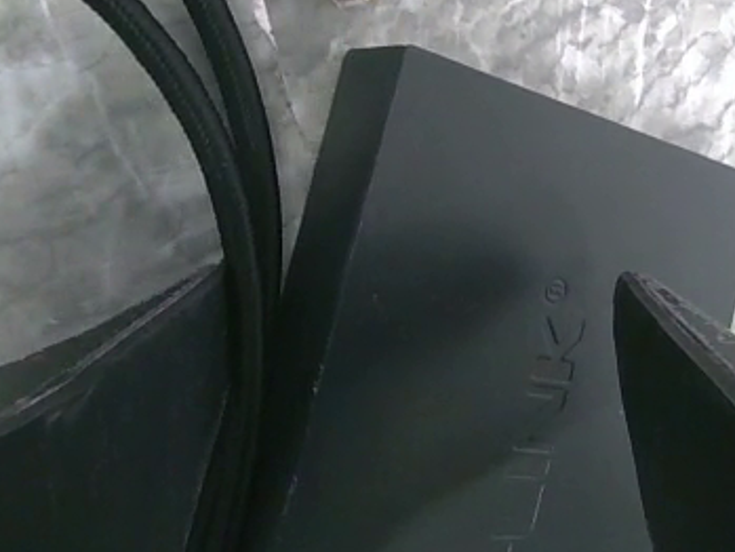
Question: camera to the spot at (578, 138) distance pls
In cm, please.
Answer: 15.7 cm

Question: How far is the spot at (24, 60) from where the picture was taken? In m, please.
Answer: 0.136 m

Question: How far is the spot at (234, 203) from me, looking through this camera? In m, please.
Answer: 0.147 m

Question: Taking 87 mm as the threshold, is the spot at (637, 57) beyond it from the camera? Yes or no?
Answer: Yes

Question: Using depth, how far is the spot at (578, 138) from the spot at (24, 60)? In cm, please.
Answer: 9.9 cm

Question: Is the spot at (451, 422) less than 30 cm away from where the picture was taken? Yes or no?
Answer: Yes

